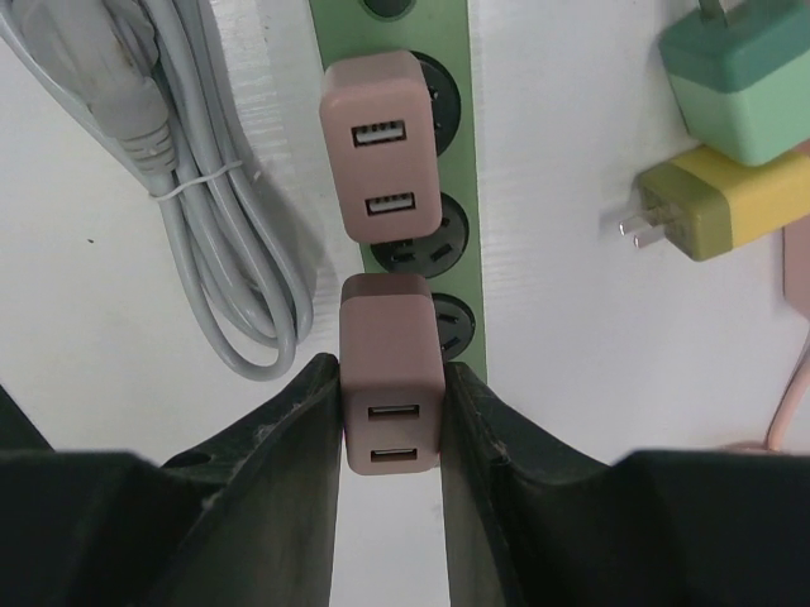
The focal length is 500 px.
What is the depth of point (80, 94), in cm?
14.3
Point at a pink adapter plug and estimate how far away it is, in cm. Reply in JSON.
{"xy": [392, 369], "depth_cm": 11.8}
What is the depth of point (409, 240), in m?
0.18
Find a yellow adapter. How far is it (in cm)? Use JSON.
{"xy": [704, 201], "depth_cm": 17.7}
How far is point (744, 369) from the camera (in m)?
0.28
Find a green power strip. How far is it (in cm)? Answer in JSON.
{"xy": [434, 25], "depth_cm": 14.5}
